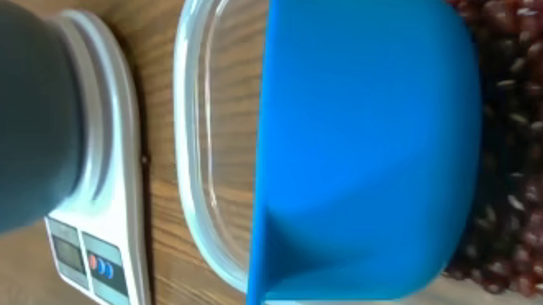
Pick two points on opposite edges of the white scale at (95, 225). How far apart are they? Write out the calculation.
Real size ~ 21.6 cm
Edges: (81, 12), (101, 304)
Apparent size = sqrt((101 - 81)**2 + (304 - 12)**2) = 293 px
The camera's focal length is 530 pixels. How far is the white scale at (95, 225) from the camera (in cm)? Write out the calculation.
Depth = focal length * real size / apparent size = 530 * 21.6 / 293 = 39.1 cm
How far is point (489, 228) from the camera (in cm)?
14.5
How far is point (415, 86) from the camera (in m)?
0.115
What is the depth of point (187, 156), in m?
0.199
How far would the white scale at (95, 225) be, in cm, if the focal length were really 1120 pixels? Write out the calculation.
Depth = focal length * real size / apparent size = 1120 * 21.6 / 293 = 82.6 cm
